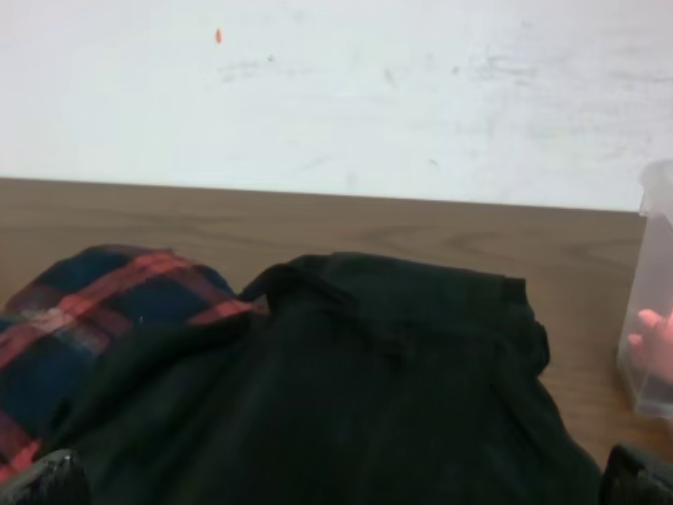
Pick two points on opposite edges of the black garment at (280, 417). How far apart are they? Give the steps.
Physical span ≈ 25.5 cm
Endpoints: (58, 418), (557, 416)
Span in pixels = √((557 − 58)² + (418 − 416)²) = 499 px
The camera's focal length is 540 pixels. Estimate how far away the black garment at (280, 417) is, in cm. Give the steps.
Depth = focal length × physical span ÷ span in pixels = 540 × 25.5 ÷ 499 = 27.6 cm
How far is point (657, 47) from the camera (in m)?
0.495
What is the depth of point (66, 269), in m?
0.367
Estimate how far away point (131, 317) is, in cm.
31.8
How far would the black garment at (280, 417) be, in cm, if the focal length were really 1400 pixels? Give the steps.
Depth = focal length × physical span ÷ span in pixels = 1400 × 25.5 ÷ 499 = 71.5 cm
